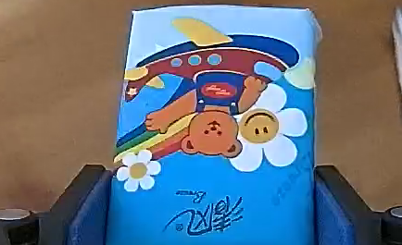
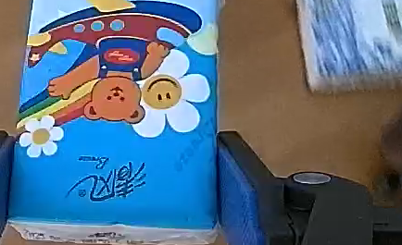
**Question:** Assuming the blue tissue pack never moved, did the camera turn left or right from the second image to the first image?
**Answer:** left

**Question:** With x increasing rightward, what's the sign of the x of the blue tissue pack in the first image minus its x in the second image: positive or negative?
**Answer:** positive

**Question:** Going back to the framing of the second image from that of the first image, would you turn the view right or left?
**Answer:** right

